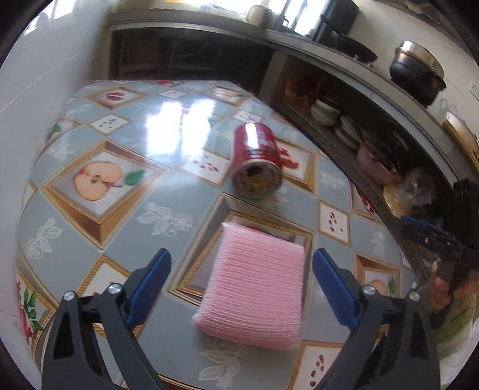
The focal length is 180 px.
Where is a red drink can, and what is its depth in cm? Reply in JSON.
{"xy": [258, 160], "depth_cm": 19.2}
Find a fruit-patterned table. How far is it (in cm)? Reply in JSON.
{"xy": [168, 186], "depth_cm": 21.0}
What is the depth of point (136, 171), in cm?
20.8
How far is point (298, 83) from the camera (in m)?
0.929
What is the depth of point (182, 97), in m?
0.391
